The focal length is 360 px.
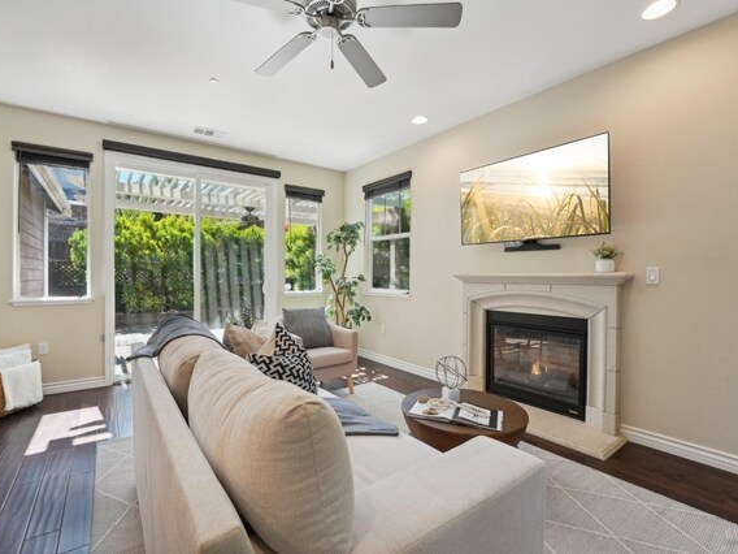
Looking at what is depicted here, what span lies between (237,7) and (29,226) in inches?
116

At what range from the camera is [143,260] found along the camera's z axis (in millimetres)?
3839

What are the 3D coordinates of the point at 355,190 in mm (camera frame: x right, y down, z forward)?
(-209, -1253, 5214)

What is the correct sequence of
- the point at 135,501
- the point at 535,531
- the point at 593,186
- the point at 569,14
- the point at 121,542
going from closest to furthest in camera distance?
the point at 535,531
the point at 121,542
the point at 135,501
the point at 569,14
the point at 593,186

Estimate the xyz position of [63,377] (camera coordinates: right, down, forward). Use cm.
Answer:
(-295, 97, 335)

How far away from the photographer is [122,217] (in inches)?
147

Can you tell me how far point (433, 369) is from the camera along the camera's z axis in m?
4.03

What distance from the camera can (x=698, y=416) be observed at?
2.35 m

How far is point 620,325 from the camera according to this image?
8.68ft

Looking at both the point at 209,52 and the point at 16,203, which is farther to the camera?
the point at 16,203

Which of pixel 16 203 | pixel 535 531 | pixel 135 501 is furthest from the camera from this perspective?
pixel 16 203

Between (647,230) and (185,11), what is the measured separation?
3.28 meters

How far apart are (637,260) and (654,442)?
124cm

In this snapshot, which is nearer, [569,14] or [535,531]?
[535,531]

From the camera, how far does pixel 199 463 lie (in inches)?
31.3

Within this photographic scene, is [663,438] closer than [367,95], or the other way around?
[663,438]

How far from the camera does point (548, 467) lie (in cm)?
224

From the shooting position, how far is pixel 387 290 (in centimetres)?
474

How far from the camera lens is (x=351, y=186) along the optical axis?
5.31 metres

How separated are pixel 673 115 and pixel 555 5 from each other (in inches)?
43.2

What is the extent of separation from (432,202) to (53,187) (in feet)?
12.6

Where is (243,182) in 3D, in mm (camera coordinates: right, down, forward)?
(-1614, -1206, 4546)

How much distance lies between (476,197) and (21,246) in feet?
14.1
